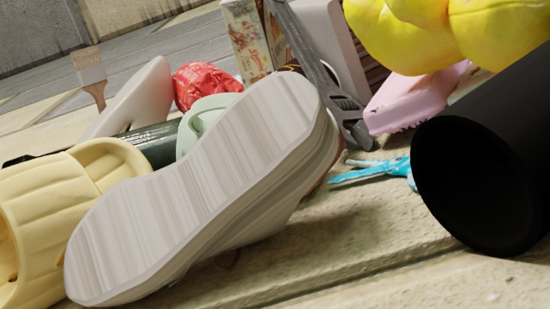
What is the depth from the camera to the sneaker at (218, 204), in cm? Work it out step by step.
Opposite edges: (69, 300), (331, 113)
True size across the line of sight ≈ 23.0 cm
Size in pixels = √((331 − 69)² + (300 − 113)²) = 322 px
Focal length ≈ 790 px
Depth = focal length × true size ÷ size in pixels = 790 × 23.0 ÷ 322 = 56.4 cm
